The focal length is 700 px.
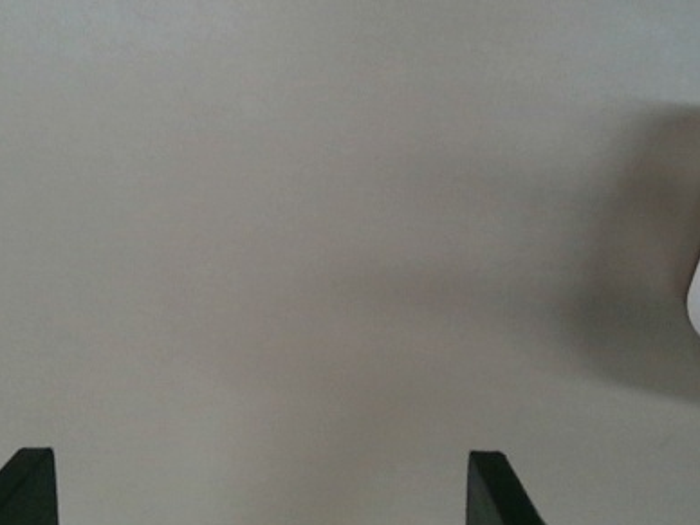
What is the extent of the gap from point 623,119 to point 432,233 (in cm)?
18.5

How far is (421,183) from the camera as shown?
0.599m

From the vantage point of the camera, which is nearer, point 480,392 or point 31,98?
point 31,98

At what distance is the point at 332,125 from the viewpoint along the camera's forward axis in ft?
1.911

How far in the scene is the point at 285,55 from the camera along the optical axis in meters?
0.566

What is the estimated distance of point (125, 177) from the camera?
0.585m

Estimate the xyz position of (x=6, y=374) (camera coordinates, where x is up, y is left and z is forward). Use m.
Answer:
(-0.103, 0.316, 0.627)

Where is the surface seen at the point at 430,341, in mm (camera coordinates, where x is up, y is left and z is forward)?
(-70, -71, 638)

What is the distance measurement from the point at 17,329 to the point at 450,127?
0.423m

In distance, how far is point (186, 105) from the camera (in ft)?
1.877

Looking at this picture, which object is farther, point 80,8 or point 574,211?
point 574,211

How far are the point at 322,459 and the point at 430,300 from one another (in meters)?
0.182

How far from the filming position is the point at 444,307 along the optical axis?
2.065 ft

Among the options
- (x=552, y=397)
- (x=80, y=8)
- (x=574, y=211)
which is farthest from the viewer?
(x=552, y=397)

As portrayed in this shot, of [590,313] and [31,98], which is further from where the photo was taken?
[590,313]

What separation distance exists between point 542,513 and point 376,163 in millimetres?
372

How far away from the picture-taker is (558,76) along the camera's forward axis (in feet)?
1.907

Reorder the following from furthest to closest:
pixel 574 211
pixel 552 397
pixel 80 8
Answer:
pixel 552 397
pixel 574 211
pixel 80 8

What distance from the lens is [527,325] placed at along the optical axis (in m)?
0.638

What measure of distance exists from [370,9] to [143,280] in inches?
11.89

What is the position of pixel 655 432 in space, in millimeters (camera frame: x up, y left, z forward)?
(-155, -281, 671)

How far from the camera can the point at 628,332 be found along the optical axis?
2.113 feet

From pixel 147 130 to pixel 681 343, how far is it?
1.665 ft
